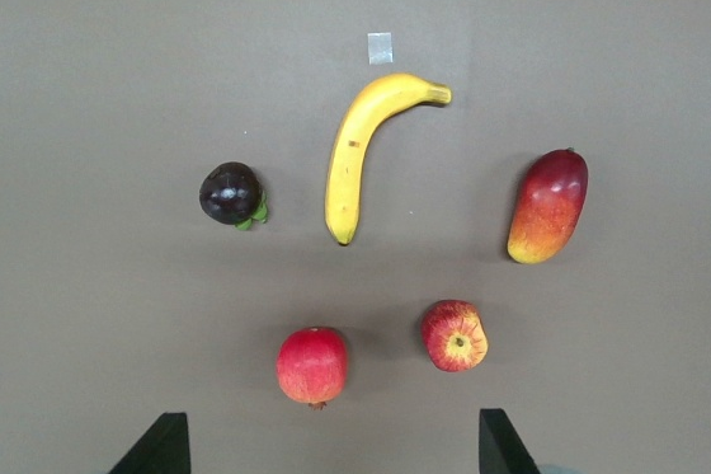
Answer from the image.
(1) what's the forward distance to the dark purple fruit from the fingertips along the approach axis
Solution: 12.4 inches
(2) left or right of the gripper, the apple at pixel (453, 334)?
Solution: right
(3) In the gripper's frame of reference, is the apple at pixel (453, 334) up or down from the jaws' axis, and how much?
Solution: down: 2.6 inches
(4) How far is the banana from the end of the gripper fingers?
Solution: 14.6 inches
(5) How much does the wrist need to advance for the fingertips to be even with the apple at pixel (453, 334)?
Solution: 12.7 inches
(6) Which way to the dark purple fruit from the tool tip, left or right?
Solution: left
